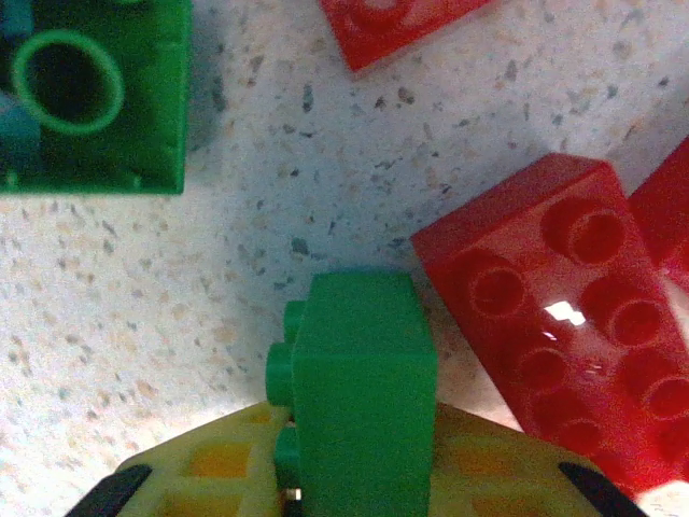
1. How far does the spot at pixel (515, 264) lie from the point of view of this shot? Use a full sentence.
The photo places the spot at pixel (515, 264) at a depth of 6.7 cm.
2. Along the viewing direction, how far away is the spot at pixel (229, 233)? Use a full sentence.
The spot at pixel (229, 233) sits 8.5 cm from the camera.
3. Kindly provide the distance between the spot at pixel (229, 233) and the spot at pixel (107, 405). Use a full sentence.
The straight-line distance between the spot at pixel (229, 233) and the spot at pixel (107, 405) is 5.4 cm.
